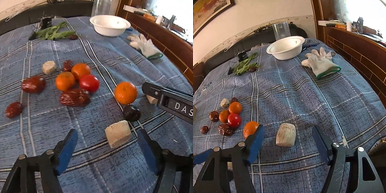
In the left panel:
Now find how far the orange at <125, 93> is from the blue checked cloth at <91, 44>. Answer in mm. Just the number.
171
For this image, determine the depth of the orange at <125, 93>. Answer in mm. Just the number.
148
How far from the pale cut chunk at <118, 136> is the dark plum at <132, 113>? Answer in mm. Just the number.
45
